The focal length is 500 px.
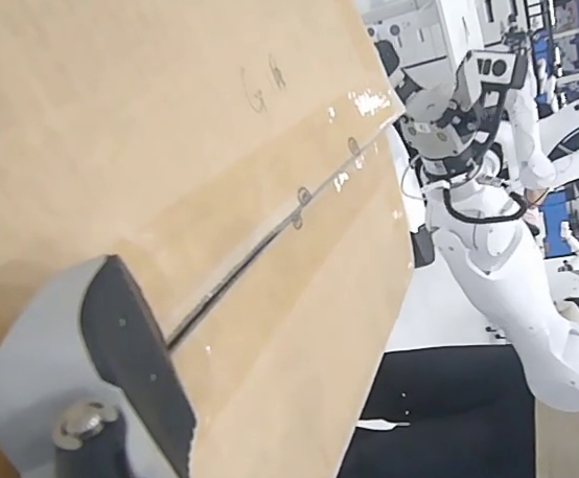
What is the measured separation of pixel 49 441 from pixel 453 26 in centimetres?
172.2

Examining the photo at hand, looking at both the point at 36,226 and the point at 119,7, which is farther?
the point at 119,7

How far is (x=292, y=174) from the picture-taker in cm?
21.6

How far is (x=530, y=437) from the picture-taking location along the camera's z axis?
39.23 inches

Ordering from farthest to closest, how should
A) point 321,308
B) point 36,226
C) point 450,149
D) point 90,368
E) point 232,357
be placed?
point 450,149 → point 321,308 → point 232,357 → point 36,226 → point 90,368

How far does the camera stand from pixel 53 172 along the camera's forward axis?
12.5 centimetres

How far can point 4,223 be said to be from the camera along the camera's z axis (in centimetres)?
11.3

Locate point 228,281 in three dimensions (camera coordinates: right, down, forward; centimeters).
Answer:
(-2.0, 1.5, 17.3)

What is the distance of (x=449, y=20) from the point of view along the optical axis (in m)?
1.546

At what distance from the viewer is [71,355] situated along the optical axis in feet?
0.300

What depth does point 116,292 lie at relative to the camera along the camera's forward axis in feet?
0.352

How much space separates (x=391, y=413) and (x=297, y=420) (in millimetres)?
1164

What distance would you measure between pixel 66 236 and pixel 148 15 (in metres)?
0.074

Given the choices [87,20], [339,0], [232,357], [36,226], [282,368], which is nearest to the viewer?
[36,226]

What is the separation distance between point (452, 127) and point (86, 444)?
0.460 m

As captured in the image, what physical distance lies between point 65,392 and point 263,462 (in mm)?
104

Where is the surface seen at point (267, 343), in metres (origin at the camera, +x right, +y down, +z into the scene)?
(-0.008, 0.039, 0.186)

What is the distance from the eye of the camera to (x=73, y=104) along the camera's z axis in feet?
0.439

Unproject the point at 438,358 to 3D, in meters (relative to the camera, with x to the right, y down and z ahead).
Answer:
(0.378, 0.303, 1.220)

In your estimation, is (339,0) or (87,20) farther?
(339,0)

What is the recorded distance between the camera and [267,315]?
18.9cm

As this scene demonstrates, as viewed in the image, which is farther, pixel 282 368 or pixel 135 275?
pixel 282 368

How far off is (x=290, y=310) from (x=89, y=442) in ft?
0.411
